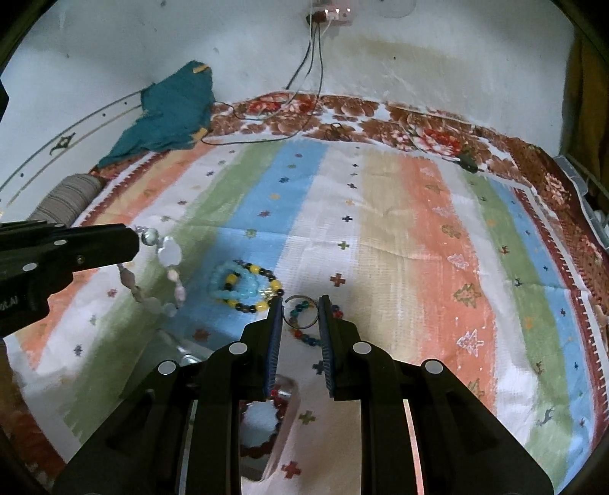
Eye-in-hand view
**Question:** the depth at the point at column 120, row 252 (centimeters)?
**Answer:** 10 centimeters

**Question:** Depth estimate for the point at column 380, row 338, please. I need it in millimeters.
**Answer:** 240 millimeters

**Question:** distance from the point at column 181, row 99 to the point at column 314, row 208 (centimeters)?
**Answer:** 87 centimeters

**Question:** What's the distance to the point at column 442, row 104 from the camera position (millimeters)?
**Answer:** 678 millimeters

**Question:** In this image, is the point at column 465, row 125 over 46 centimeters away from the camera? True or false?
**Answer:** True

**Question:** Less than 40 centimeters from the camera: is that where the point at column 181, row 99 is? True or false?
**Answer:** False

